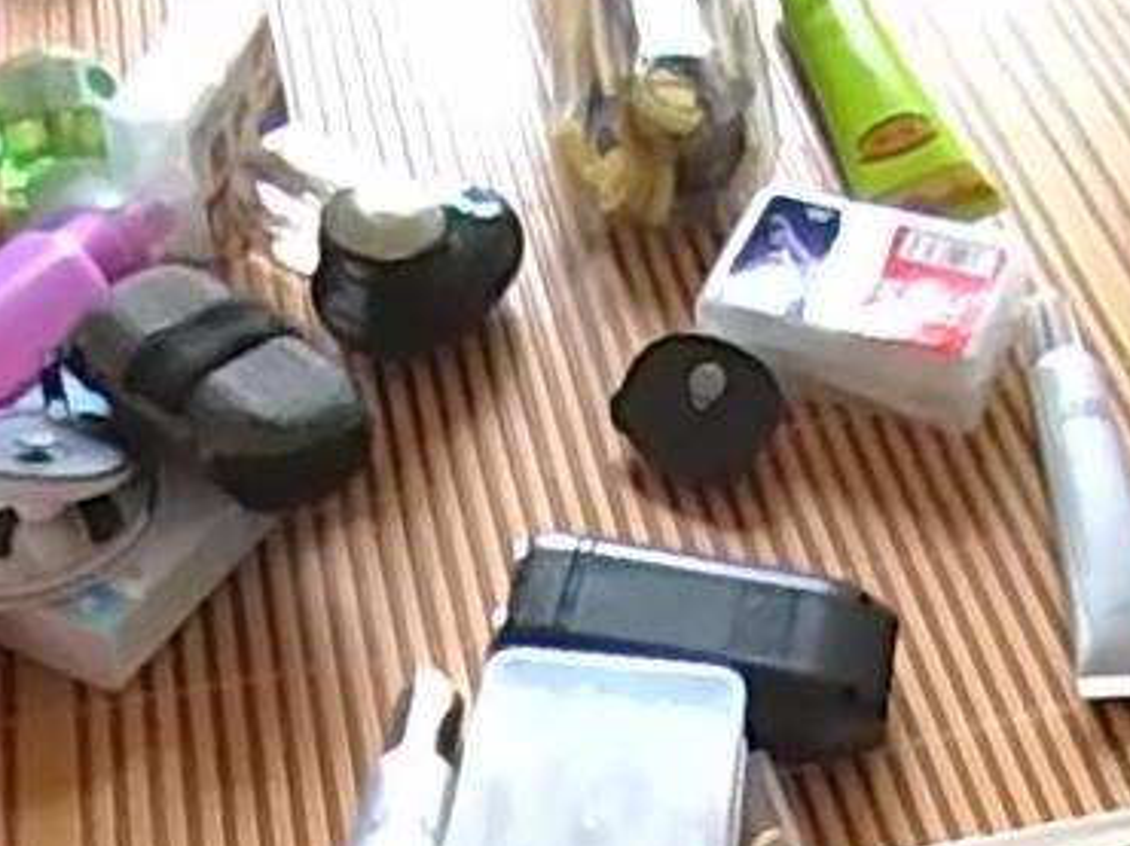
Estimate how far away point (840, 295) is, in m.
0.57
